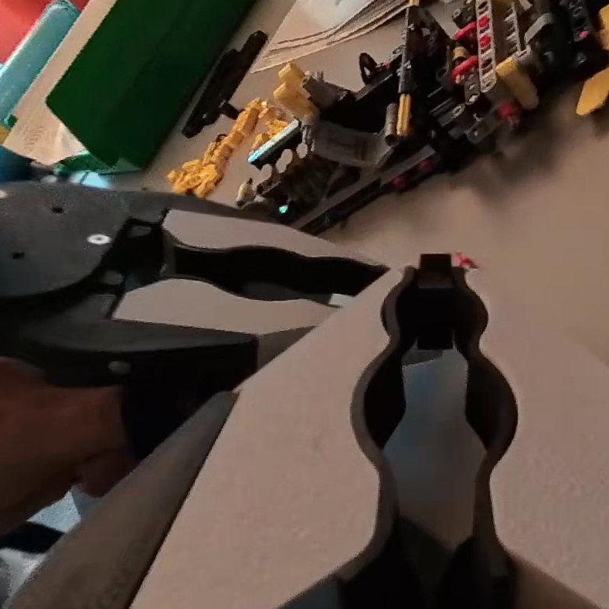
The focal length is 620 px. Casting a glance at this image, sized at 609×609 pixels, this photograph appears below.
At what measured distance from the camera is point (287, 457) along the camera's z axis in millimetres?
85

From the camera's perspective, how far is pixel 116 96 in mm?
667

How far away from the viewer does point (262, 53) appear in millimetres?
605

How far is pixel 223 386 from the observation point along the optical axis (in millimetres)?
197

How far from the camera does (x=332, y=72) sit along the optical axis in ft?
1.500

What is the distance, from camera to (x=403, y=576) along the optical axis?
17.8 cm

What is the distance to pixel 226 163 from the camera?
524 mm

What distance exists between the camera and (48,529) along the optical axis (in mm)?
379

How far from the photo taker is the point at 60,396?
22.8 cm
